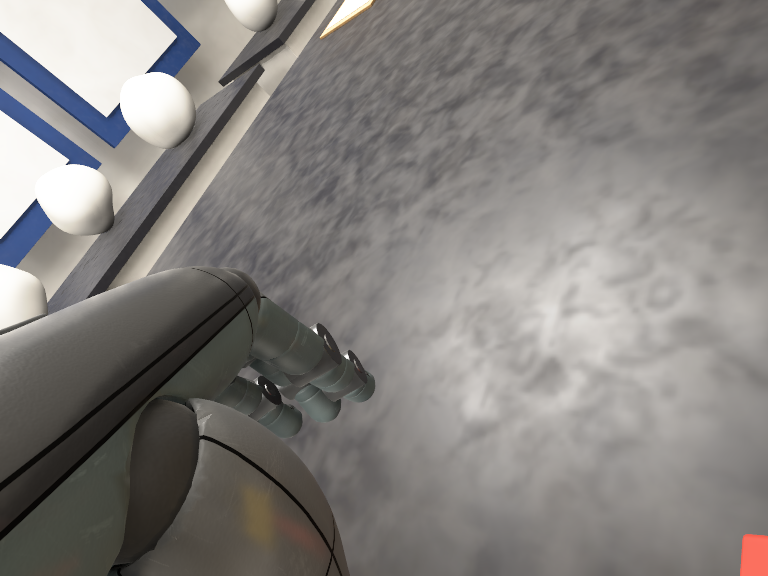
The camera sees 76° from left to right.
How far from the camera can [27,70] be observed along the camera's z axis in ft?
9.81

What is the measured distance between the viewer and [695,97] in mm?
414

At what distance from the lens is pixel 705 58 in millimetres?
432

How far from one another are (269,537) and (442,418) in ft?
1.05

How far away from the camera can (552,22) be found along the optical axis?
25.18 inches

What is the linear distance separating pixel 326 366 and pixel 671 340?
0.24 meters

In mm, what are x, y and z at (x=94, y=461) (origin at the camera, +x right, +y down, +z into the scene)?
(-39, 24, 67)

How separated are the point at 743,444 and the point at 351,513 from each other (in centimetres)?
27.1

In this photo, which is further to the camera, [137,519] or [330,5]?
[330,5]

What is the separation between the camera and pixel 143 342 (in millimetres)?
88

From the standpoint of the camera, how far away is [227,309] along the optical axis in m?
0.12

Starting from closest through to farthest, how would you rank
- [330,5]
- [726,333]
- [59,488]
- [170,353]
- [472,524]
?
[59,488]
[170,353]
[726,333]
[472,524]
[330,5]

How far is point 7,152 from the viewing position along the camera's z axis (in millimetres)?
2884

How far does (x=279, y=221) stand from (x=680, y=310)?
65.4cm

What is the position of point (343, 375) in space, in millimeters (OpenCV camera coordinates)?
(-17, 36, 203)

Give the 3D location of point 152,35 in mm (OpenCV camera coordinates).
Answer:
(-1642, -1791, 3493)

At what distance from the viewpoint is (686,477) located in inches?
10.43

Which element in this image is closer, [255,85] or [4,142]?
[255,85]

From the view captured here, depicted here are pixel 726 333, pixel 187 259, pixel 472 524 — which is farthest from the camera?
pixel 187 259

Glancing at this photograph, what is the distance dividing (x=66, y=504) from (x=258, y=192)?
0.99m

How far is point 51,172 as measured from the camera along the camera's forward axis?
2.12 meters

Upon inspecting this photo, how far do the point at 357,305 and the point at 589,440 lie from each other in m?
0.30

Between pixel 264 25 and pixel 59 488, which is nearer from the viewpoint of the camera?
pixel 59 488
